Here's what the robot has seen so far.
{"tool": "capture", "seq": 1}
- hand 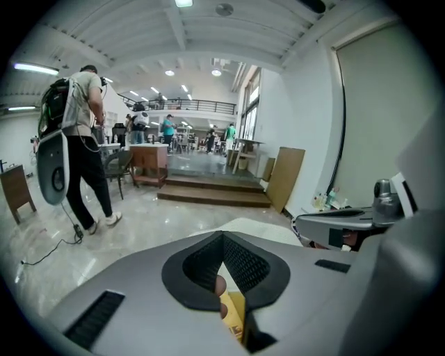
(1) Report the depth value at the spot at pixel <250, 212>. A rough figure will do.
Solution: 1.5 m
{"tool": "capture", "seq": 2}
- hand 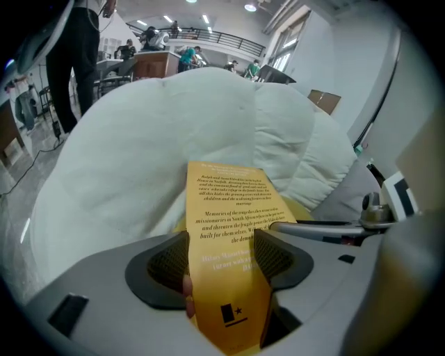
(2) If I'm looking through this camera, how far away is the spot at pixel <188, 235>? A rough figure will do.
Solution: 0.1 m
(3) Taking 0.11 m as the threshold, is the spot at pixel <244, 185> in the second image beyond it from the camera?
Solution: Yes
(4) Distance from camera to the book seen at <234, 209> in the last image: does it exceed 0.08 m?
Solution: Yes
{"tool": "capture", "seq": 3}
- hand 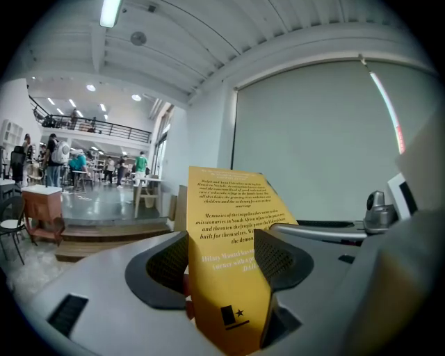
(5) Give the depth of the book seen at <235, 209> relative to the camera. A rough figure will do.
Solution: 0.1 m
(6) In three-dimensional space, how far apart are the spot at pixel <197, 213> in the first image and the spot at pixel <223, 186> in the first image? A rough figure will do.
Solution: 0.7 m
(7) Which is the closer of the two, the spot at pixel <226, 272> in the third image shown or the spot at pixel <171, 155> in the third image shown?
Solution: The spot at pixel <226, 272> in the third image shown
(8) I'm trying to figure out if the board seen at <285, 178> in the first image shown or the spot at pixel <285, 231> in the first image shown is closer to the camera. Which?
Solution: The spot at pixel <285, 231> in the first image shown
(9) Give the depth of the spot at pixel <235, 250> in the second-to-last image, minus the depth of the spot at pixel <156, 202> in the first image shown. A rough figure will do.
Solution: -1.3 m
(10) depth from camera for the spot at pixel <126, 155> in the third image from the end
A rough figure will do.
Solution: 1.4 m
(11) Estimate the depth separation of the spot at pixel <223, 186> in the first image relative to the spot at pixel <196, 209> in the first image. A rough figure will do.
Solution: 0.4 m
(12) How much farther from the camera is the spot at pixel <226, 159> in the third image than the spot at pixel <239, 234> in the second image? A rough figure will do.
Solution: 1.2 m
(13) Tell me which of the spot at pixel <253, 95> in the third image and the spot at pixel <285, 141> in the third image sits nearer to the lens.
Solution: The spot at pixel <285, 141> in the third image
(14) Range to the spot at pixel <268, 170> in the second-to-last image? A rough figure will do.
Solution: 0.3 m
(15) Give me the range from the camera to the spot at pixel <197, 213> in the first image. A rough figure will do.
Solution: 1.3 m
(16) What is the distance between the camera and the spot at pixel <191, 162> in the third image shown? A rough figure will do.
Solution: 1.6 m
